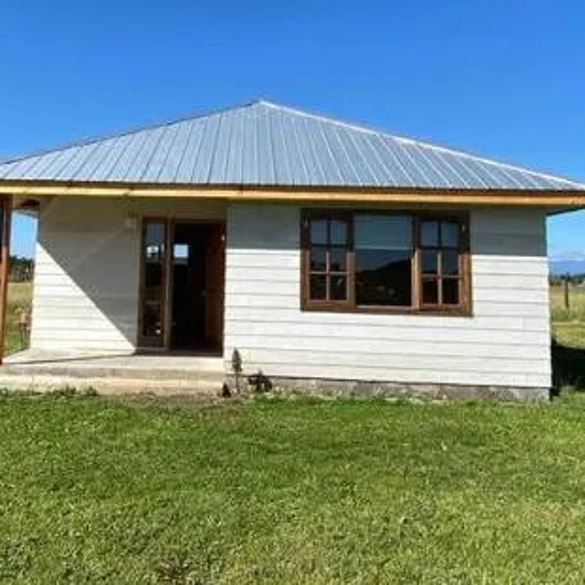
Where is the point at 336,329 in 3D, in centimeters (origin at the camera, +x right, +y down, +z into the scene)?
(58, 47, 943)

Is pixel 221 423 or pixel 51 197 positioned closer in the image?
pixel 221 423

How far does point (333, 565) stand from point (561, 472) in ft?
9.80

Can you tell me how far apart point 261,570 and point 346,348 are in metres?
5.52

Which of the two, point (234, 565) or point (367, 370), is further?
point (367, 370)

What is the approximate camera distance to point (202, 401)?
340 inches

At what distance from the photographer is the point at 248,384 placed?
9.22 metres

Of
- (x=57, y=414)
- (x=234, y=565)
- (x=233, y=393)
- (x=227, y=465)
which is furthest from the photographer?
(x=233, y=393)

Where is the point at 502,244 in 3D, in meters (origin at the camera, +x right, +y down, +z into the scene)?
(2.85, -0.69, 9.56)

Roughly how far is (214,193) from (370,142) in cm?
356

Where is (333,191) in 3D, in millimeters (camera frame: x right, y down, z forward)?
(532, -1378, 9121)

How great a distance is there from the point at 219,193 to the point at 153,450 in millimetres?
3904

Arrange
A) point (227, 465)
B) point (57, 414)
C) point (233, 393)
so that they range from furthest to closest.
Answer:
1. point (233, 393)
2. point (57, 414)
3. point (227, 465)

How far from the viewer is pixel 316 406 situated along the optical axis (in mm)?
8595

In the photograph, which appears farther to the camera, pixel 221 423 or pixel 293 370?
pixel 293 370

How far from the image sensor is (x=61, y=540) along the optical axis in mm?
4308

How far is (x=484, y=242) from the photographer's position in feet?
31.4

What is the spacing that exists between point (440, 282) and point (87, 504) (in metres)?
6.03

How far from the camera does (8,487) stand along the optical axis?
5.21 m

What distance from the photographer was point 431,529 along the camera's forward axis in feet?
15.8

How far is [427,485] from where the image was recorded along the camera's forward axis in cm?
575

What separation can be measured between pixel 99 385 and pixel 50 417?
60.6 inches

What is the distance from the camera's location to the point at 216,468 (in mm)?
5902
